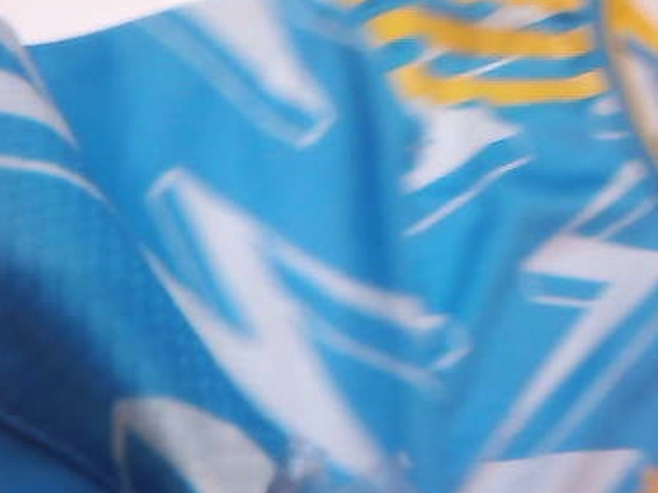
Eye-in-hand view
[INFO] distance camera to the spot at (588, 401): 261 millimeters
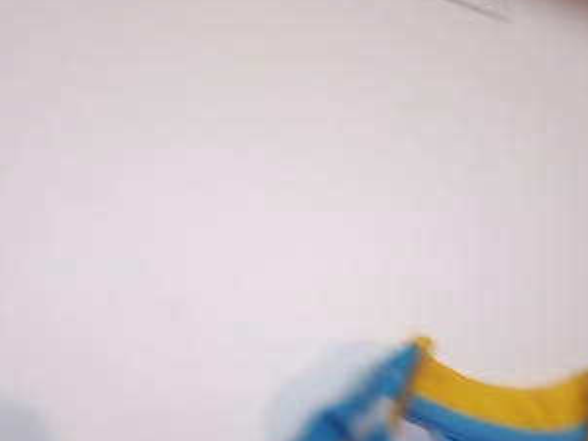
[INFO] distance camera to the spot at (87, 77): 304 millimeters
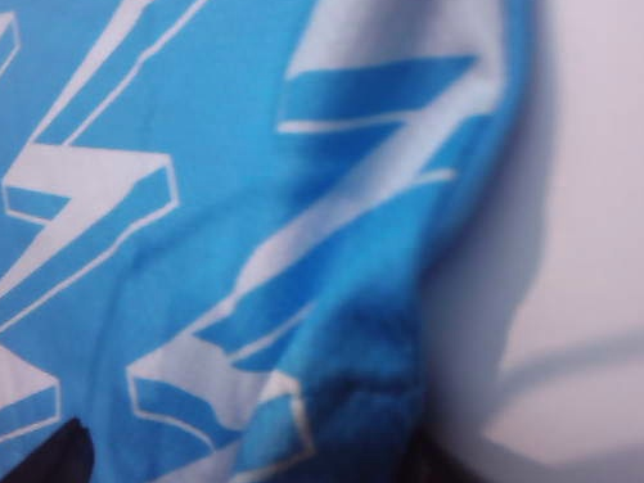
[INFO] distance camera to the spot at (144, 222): 136 millimeters
